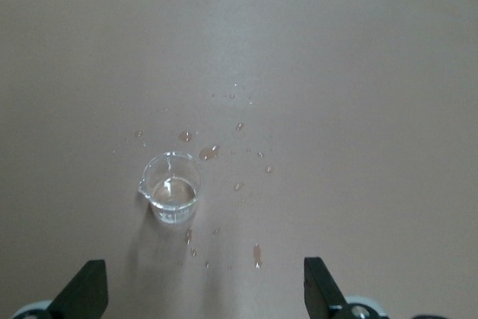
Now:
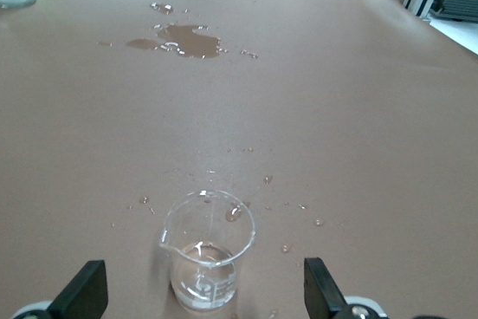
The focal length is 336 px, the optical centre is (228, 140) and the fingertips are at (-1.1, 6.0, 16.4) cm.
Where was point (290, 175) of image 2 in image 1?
[259, 125]
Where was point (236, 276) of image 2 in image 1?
[196, 201]
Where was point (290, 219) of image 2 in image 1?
[247, 164]
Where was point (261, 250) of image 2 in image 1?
[218, 186]
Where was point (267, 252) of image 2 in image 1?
[222, 187]
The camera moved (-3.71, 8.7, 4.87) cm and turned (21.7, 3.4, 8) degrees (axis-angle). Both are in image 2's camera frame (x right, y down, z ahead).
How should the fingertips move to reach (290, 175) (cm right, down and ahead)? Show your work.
Same point in image 1: (259, 125)
Lens distortion: small
With the camera's turn undone = (259, 125) rotated by (-21.7, -3.4, -8) degrees = (247, 253)
Parallax in y = 253 − 175 = 78 px
Pixels from centre = 253 − 140 = 113 px
Depth = (focal length × move down − pixels from centre × move ahead) ÷ parallax = (336 × 8.7 − 113 × 4.87) ÷ 78 = (2923.2 − 550.31) ÷ 78 = 2372.89 ÷ 78 = 30.4 cm
Right of the camera = (x − centre x) × depth ÷ focal length = (290 − 228) × 30.4 ÷ 336 = 5.6 cm
Down from the camera = (y − centre y) × depth ÷ focal length = (175 − 140) × 30.4 ÷ 336 = 3.2 cm
From the fingertips = (right, down, depth) − fingertips = (5.6, 3.2, 30.4) − (-1.1, 6.0, 16.4) = (6.7, -2.8, 14.0) cm
Is that point where the fingertips would close? no
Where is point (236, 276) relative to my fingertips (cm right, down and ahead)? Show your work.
Same point in image 1: (196, 201)
Lens distortion: small
With the camera's turn undone = (196, 201) rotated by (-21.7, -3.4, -8) degrees = (189, 357)
Parallax in y = 357 − 276 = 81 px
Pixels from centre = 357 − 140 = 217 px
Depth = (focal length × move down − pixels from centre × move ahead) ÷ parallax = (336 × 8.7 − 217 × 4.87) ÷ 81 = (2923.2 − 1056.79) ÷ 81 = 1866.41 ÷ 81 = 23.0 cm
Right of the camera = (x − centre x) × depth ÷ focal length = (236 − 228) × 23.0 ÷ 336 = 0.5 cm
Down from the camera = (y − centre y) × depth ÷ focal length = (276 − 140) × 23.0 ÷ 336 = 9.3 cm
From the fingertips = (right, down, depth) − fingertips = (0.5, 9.3, 23.0) − (-1.1, 6.0, 16.4) = (1.6, 3.3, 6.6) cm
Is that point where the fingertips would close? no
